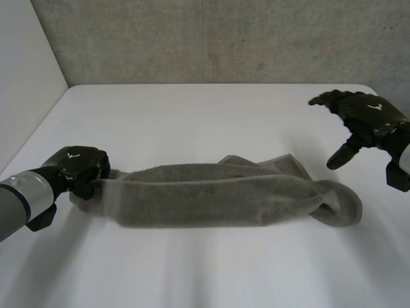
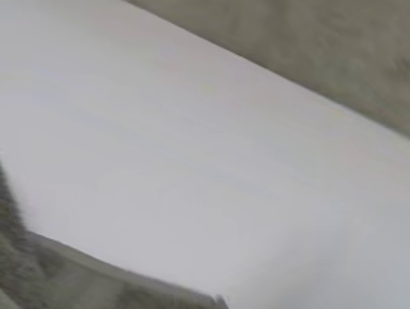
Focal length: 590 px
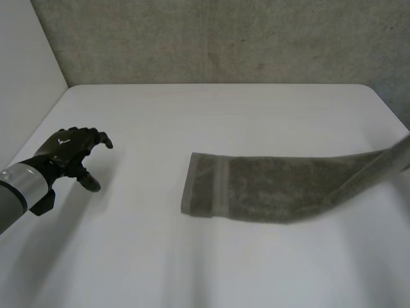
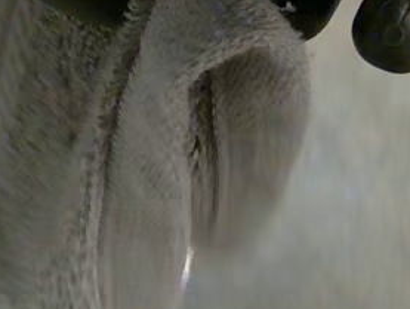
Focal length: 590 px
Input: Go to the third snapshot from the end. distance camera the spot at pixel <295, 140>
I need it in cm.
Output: 58.0 centimetres
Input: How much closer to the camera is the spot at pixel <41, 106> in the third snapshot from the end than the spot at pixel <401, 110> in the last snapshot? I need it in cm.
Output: 16.2 centimetres
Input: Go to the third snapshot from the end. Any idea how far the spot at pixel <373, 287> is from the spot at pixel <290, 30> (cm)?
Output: 38.0 centimetres
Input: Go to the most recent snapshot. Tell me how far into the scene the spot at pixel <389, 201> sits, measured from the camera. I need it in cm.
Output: 72.3 centimetres
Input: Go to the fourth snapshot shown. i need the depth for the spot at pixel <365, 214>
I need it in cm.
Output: 74.3 centimetres
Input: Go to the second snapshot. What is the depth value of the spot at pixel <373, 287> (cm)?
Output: 41.9 centimetres
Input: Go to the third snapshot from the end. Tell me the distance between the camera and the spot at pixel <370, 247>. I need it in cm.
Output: 45.8 centimetres
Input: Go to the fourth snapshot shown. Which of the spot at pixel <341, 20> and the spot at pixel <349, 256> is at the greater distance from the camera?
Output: the spot at pixel <349, 256>
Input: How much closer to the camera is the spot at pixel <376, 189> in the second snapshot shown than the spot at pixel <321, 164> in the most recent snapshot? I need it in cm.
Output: 18.8 centimetres
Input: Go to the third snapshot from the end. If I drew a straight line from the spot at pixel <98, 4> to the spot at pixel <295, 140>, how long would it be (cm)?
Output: 35.6 centimetres
